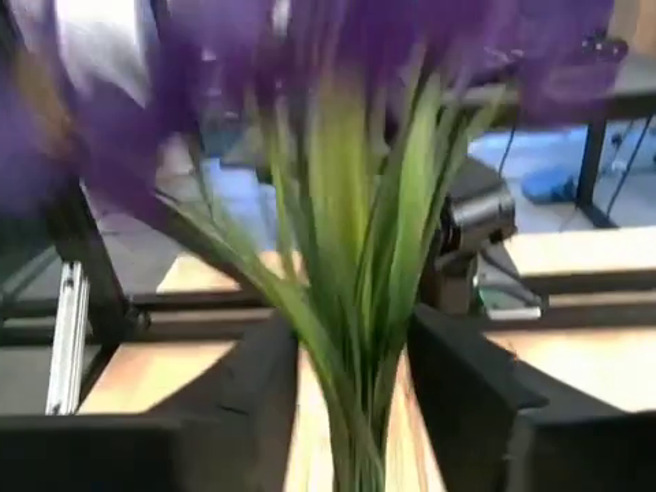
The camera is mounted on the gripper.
Can you estimate how far pixel (377, 413) is from pixel (422, 354)? Use inches. Format: JSON
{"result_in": 0.7}

From where this photo was taken, how far away is pixel (569, 220)? Use inches. Format: JSON
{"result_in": 89.0}

In this picture, how far from the camera is pixel (485, 224)? Use inches. Format: JSON
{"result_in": 14.7}

Which one is deeper in the image, pixel (377, 413) or pixel (44, 330)? Format: JSON
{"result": "pixel (44, 330)"}

what's the real distance pixel (485, 224) to pixel (44, 330)
Use inches. Format: JSON
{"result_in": 19.4}

Pick the nearer of pixel (320, 425) and pixel (422, 354). Format: JSON
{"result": "pixel (422, 354)"}

Pixel (164, 287) is how far from the camera? Use inches. Format: JSON
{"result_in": 21.7}

distance pixel (569, 220) and pixel (320, 425)
Use inches. Format: JSON
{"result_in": 89.3}

